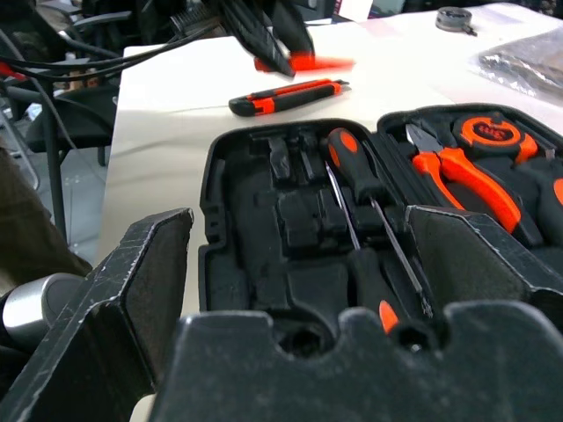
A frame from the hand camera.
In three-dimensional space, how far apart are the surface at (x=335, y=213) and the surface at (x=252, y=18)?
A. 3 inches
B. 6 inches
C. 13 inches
B. 6 inches
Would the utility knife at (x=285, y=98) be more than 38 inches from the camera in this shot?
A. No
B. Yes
A. No
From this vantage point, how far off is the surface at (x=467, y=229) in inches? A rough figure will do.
3 inches.
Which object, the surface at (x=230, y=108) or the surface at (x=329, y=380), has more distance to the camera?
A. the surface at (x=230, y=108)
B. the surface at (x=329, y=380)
A. the surface at (x=230, y=108)
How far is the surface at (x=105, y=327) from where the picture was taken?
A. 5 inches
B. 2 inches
B. 2 inches
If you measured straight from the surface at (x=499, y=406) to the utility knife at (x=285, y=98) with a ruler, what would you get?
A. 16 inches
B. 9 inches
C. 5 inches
A. 16 inches
